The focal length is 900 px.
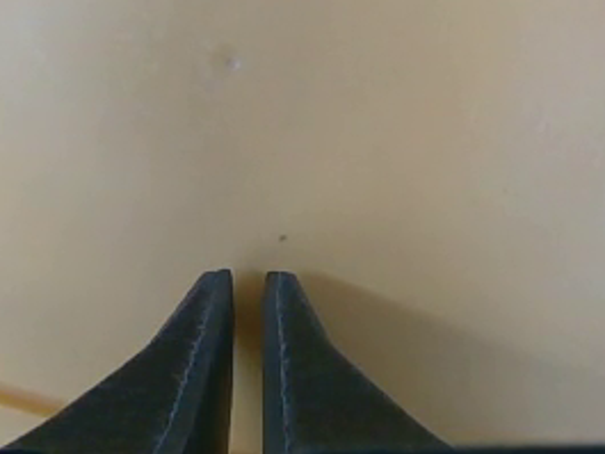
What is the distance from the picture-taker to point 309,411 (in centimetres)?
9.0

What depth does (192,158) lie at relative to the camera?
0.505ft

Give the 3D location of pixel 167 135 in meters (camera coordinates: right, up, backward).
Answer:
(-0.023, 0.016, -0.154)

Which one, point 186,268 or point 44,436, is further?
point 186,268

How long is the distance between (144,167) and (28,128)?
2.2 cm

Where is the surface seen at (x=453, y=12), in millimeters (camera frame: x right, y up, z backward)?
(25, 36, -149)

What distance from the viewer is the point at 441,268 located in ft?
0.503

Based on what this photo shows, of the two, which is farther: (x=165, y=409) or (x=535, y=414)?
(x=535, y=414)

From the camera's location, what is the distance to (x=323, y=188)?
15.3 centimetres

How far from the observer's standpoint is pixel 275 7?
0.150m

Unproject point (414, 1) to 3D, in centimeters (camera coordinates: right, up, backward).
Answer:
(1.9, 3.8, -14.9)

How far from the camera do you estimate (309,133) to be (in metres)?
0.152

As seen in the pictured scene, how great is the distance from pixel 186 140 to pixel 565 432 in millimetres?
81

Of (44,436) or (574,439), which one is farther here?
(574,439)

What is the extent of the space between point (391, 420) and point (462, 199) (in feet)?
0.232

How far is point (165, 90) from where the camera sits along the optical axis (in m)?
0.153

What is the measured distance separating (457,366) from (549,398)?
16 millimetres

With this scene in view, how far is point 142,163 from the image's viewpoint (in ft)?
0.508

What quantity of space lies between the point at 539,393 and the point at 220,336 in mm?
58

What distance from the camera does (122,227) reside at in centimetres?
15.6
